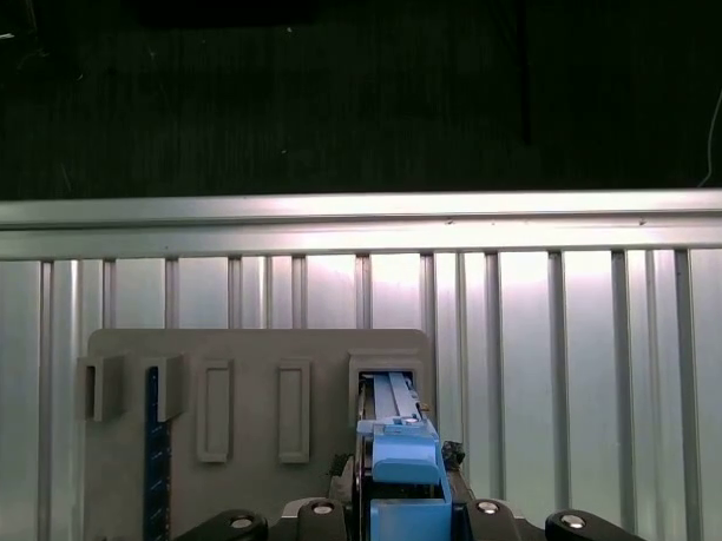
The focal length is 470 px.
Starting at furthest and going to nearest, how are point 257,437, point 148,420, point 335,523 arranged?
point 257,437, point 148,420, point 335,523

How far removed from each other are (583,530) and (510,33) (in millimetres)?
1224

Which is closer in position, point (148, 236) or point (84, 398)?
point (84, 398)

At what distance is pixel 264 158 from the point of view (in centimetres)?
109.3

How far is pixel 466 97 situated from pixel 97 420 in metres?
1.05

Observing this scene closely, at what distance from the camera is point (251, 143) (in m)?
1.10

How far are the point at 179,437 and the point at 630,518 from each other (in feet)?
0.91

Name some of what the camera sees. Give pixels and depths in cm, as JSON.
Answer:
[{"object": "disk", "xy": [395, 431], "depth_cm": 13.4}]

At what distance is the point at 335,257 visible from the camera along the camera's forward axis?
0.29 meters

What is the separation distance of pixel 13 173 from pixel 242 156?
1.823ft

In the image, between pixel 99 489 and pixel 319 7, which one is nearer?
pixel 99 489

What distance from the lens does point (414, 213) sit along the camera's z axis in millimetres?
289

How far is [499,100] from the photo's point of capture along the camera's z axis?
43.04 inches

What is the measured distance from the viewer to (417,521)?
10.9 centimetres

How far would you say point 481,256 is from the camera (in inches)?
11.39

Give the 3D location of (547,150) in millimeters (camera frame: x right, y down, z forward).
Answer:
(436, -280, 1082)

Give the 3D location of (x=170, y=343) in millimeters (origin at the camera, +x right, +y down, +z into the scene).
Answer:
(-114, 44, 279)

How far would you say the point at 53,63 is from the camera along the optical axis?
3.674ft
